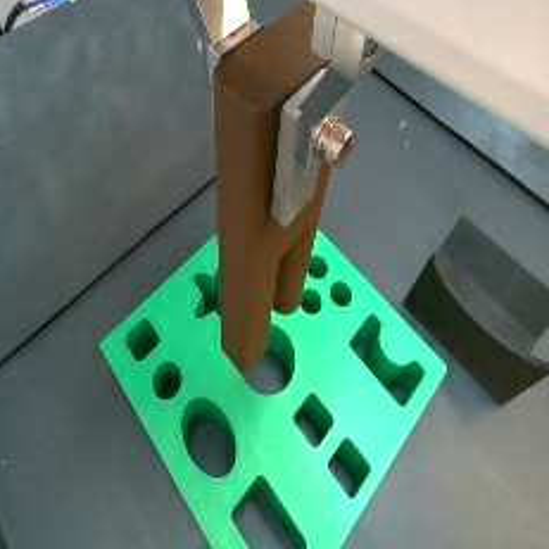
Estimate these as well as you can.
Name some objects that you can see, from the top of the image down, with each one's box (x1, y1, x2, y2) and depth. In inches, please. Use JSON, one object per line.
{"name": "dark gray curved block", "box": [406, 219, 549, 404], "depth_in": 16.5}
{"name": "green shape sorter board", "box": [102, 233, 444, 549], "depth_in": 13.2}

